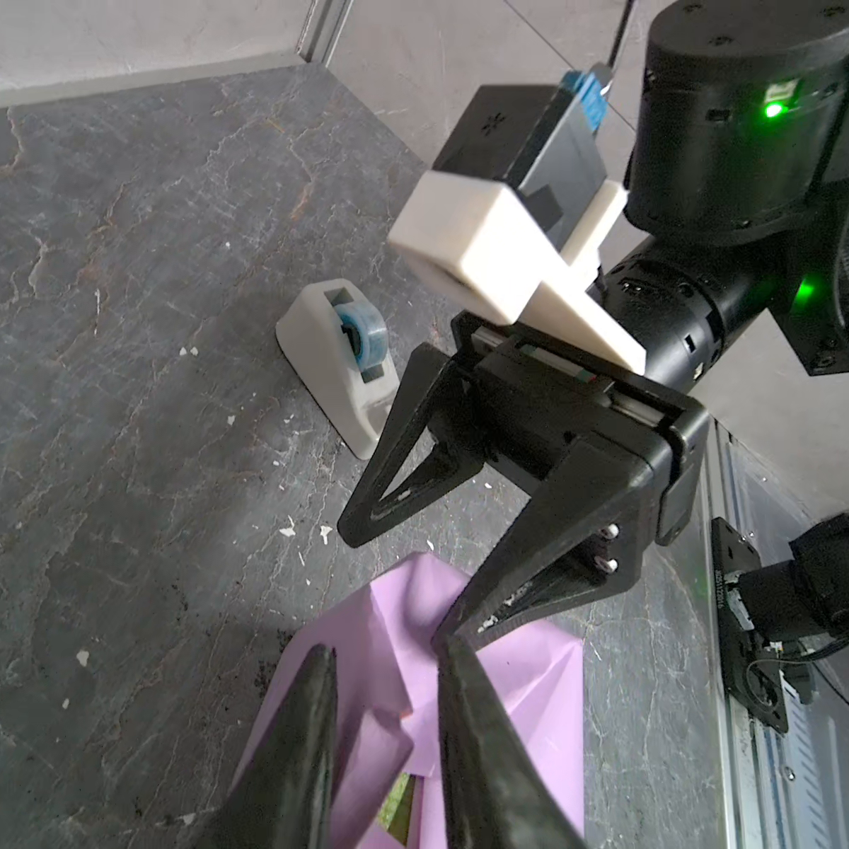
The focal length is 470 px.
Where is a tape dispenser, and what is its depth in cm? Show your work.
Location: (343, 368)
Opposite edges: (308, 391), (389, 337)
Size in pixels = √((389 − 308)² + (391 − 337)²) = 97 px
Actual size ≈ 6.9 cm
Distance from the camera = focal length × actual size ÷ size in pixels = 470 × 6.9 ÷ 97 = 33.4 cm
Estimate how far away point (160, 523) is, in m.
0.252
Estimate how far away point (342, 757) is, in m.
0.108
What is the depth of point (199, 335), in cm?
32.3
